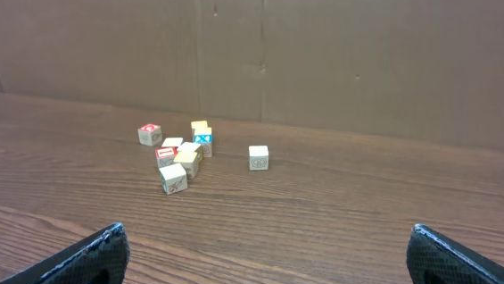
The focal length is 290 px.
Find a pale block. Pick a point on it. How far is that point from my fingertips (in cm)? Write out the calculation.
Where the fingertips would meet: pixel (265, 240), depth ~ 9.5 cm
Pale block: pixel (148, 131), depth ~ 52.8 cm
Ahead = object depth - fingertip depth = 52.8 - 9.5 = 43.3 cm
Right of the fingertips ~ -21.5 cm
Down from the fingertips ~ -3.9 cm
Distance = sqrt(ahead**2 + right**2 + down**2) = sqrt(43.3**2 + (-21.5)**2 + (-3.9)**2) = 48.5 cm
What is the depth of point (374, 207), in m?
0.393
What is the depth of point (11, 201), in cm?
39.1
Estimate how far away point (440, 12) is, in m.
0.483
